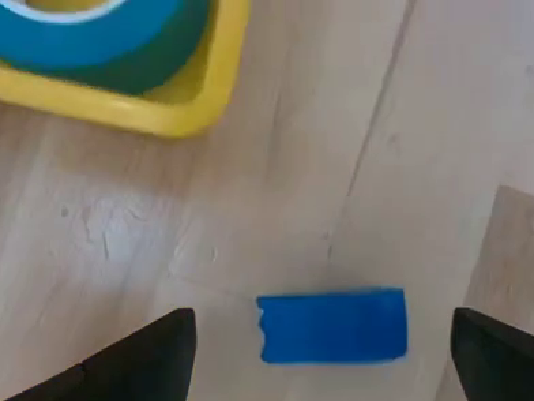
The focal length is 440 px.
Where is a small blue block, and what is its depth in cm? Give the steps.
Location: (342, 326)
Edge pixels: (265, 333), (406, 322)
Span in the image = sqrt((406 - 265)^2 + (333 - 322)^2) = 141 px
Actual span ≈ 3.5 cm
Depth = focal length * actual span / span in the image = 440 * 3.5 / 141 = 10.9 cm
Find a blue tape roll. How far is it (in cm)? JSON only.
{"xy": [115, 47], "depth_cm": 9.9}
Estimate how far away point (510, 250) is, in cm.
13.3
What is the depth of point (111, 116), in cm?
6.8
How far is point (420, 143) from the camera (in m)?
0.131
